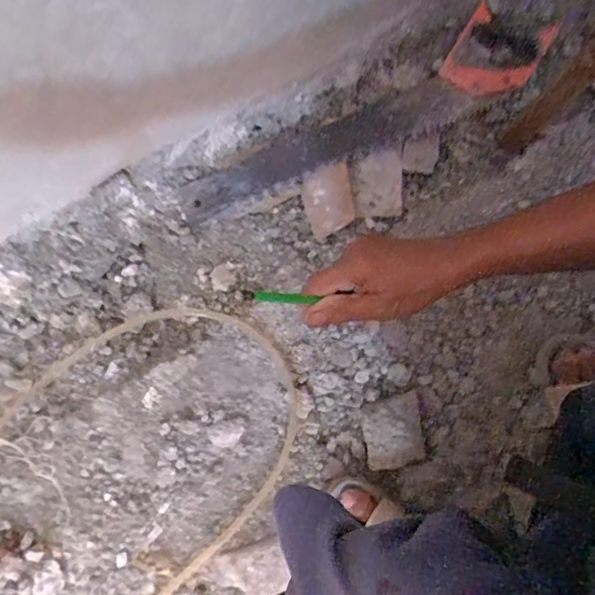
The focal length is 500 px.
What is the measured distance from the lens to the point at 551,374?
26.21 inches

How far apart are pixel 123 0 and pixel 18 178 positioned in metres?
0.239

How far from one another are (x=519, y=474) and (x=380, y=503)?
0.627 ft

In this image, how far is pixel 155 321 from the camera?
681 millimetres

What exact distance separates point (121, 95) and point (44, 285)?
0.297m

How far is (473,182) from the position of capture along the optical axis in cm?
69.5

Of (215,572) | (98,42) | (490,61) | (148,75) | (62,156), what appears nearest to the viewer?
(98,42)

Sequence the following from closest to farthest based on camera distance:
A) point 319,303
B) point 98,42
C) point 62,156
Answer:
point 319,303, point 98,42, point 62,156

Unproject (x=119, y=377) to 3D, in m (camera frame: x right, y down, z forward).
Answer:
(-0.233, 0.104, 0.657)

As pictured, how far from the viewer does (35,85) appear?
44.1cm

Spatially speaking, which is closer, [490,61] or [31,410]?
[31,410]

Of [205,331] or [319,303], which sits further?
[205,331]

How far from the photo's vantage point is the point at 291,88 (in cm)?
67.4

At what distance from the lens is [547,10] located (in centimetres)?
68.1

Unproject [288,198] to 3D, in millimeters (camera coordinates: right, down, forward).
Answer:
(-12, -140, 708)

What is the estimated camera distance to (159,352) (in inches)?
26.39

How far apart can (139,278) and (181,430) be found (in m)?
0.215

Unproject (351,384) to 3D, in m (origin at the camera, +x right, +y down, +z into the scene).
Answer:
(0.073, 0.119, 0.680)

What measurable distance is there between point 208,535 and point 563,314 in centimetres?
54.1

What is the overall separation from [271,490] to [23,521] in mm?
308

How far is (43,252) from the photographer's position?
0.678 metres

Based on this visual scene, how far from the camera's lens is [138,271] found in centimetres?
69.1

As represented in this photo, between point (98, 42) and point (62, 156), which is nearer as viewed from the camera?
point (98, 42)
